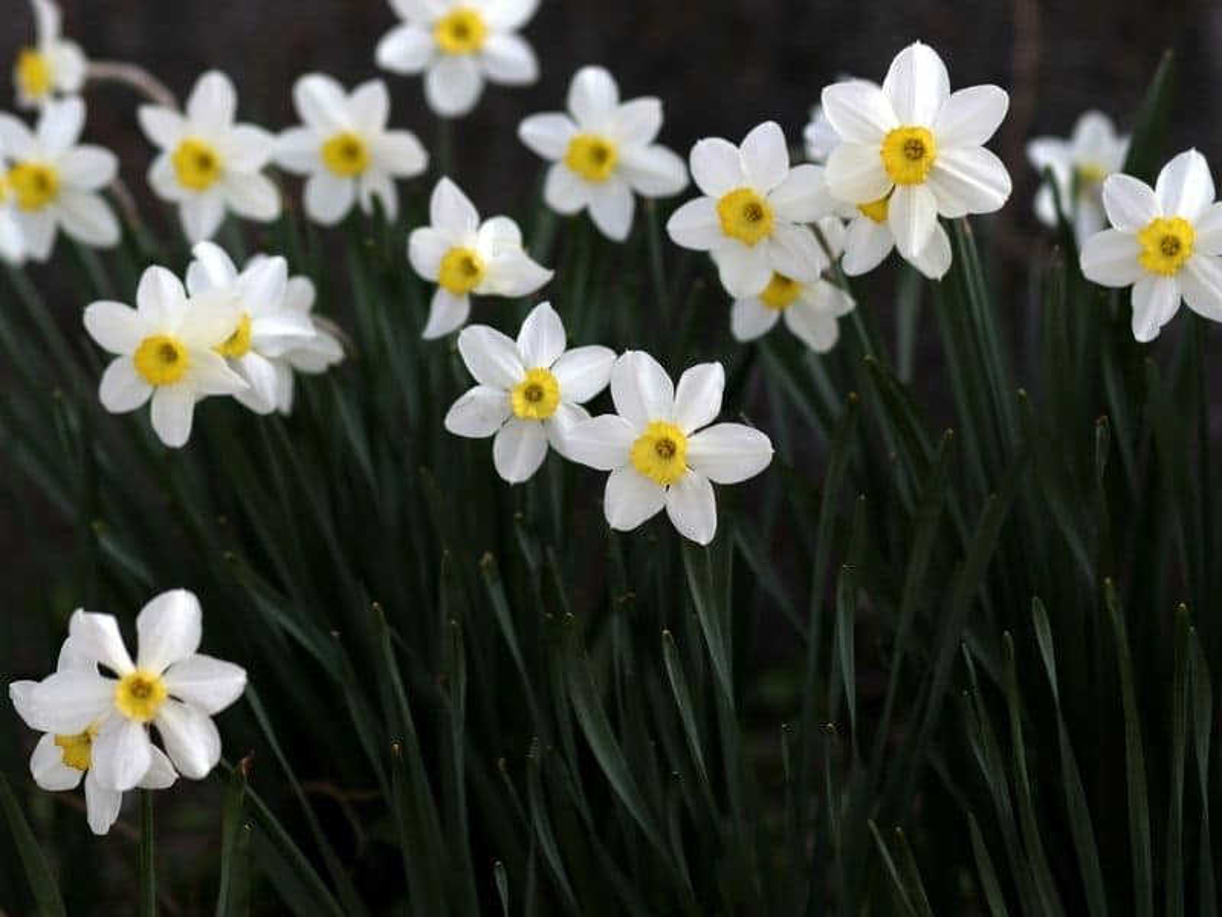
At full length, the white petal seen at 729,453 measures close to 2.7 cm.
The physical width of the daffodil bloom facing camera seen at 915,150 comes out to 6.1 cm.
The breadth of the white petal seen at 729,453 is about 1.9 cm.
